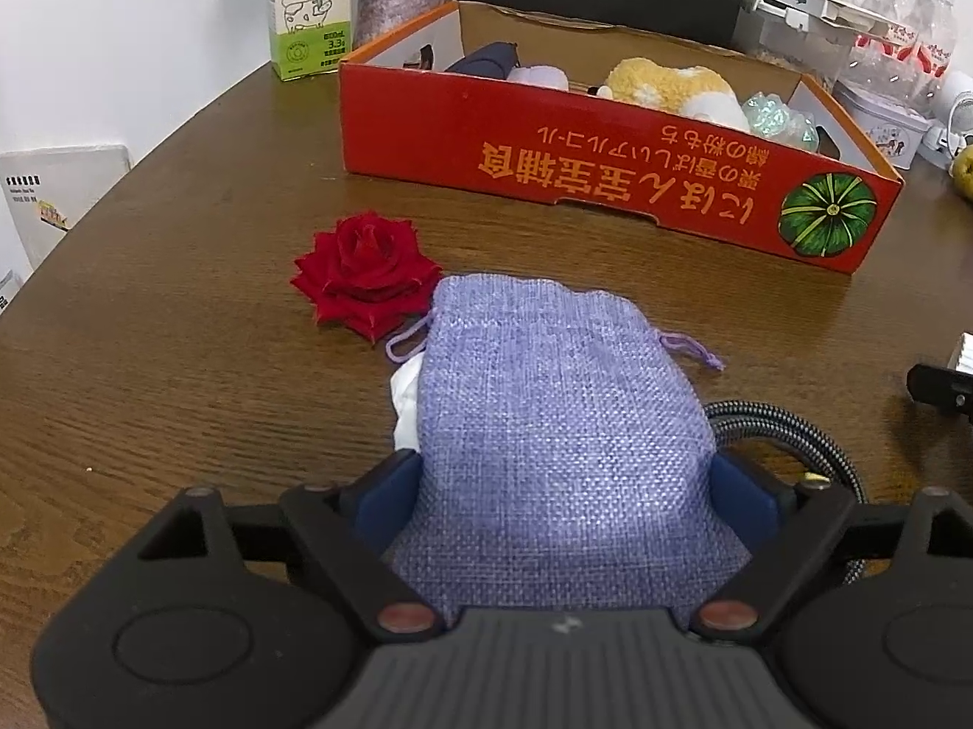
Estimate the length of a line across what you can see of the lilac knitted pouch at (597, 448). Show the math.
Actual size ≈ 7.9 cm
Opposite edges: (421, 446), (714, 450)
Apparent size = √((714 − 421)² + (450 − 446)²) = 293 px
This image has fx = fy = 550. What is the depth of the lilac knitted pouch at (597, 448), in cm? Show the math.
Distance from the camera = focal length × actual size ÷ apparent size = 550 × 7.9 ÷ 293 = 14.8 cm
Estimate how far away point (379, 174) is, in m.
0.303
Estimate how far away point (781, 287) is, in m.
0.287
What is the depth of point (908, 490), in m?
0.195
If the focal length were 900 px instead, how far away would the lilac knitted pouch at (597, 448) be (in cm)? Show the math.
Distance from the camera = focal length × actual size ÷ apparent size = 900 × 7.9 ÷ 293 = 24.3 cm
